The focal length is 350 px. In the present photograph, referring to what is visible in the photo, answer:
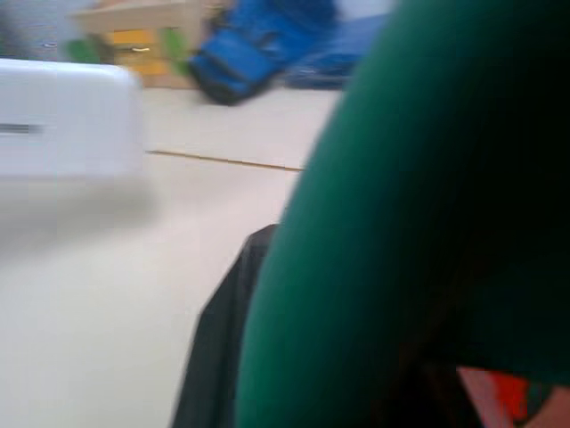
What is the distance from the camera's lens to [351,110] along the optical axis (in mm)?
56

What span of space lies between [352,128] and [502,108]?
0.069ft

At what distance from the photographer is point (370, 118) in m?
0.054

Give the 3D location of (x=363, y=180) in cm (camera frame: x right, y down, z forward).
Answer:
(1.3, -0.5, 5.4)

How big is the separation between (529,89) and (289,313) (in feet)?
0.155

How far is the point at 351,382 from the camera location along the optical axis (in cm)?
5.5

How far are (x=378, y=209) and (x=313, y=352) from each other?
0.080 ft

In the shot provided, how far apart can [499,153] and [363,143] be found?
0.064 feet

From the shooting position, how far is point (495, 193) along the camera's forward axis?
0.053m

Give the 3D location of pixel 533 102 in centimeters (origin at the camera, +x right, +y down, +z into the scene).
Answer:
(3.5, -1.5, 4.8)

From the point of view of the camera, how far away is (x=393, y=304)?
0.054 metres

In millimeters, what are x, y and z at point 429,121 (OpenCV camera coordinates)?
(22, -13, 51)

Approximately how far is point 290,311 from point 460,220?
0.098 feet

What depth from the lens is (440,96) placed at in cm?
5.0

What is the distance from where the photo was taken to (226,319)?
0.226 ft

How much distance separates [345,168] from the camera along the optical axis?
0.055 meters

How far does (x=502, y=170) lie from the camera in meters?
0.052

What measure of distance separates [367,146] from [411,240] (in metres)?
0.016
